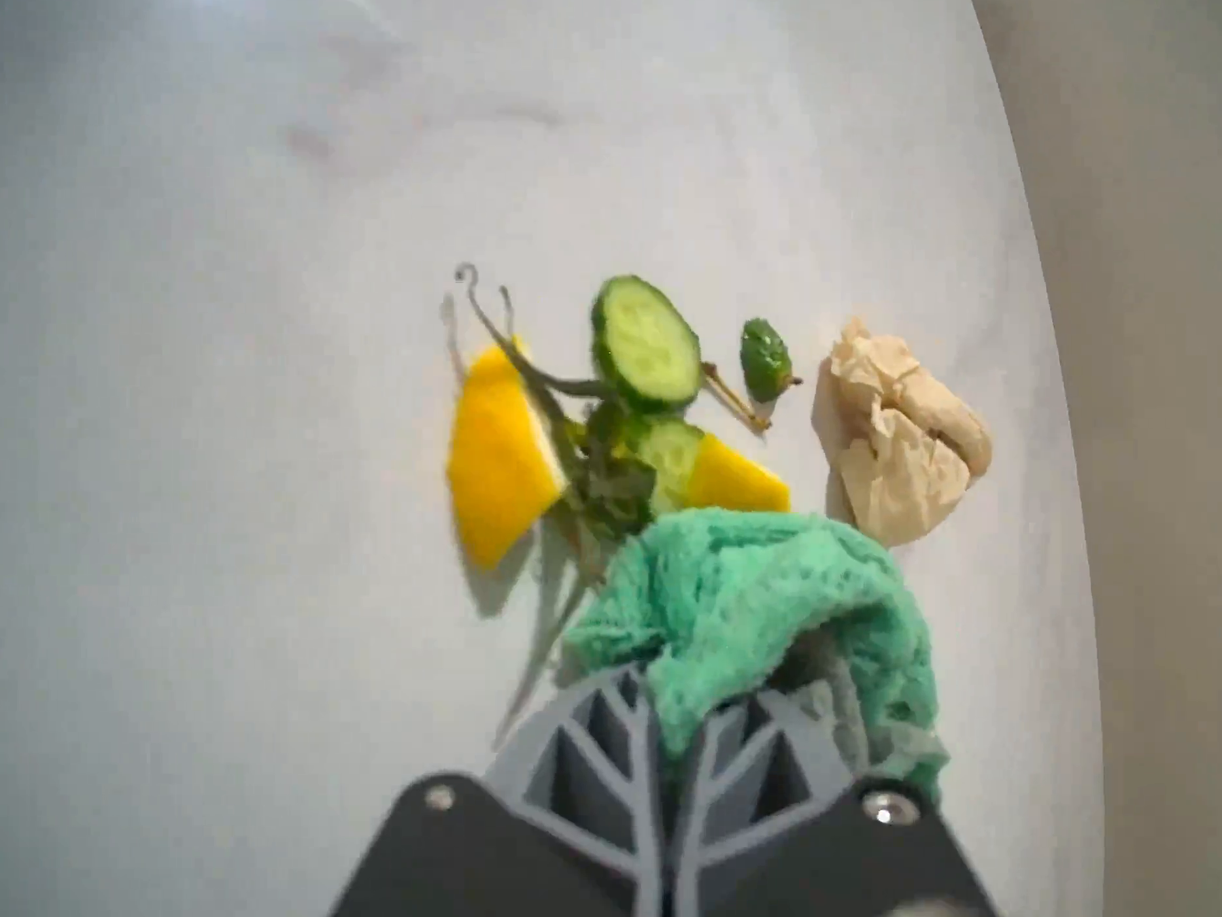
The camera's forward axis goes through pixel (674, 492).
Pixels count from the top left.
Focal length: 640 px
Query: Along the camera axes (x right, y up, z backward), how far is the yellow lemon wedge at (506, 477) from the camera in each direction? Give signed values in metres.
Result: (-0.024, 0.002, -0.092)
